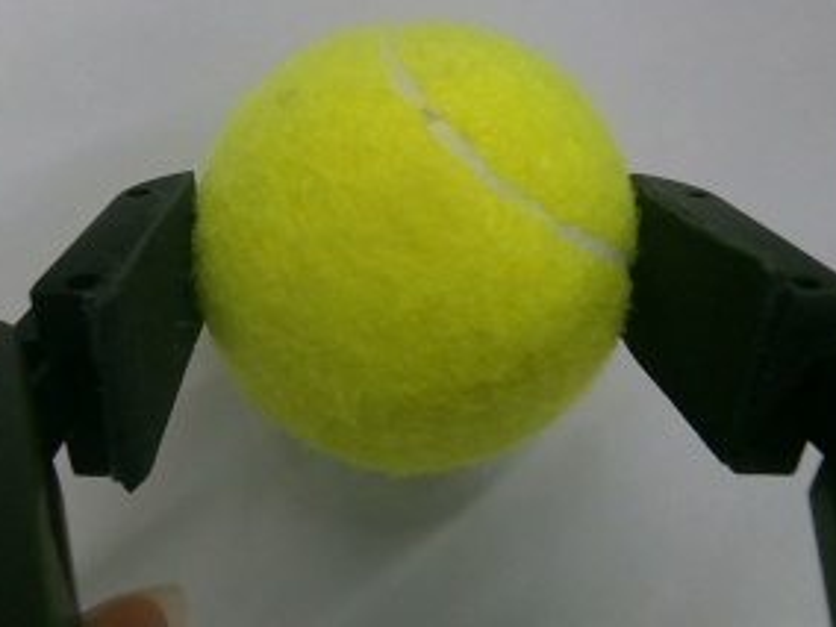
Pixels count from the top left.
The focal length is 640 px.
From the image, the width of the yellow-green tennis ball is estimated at 6.4 cm.
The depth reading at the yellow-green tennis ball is 8.1 cm.
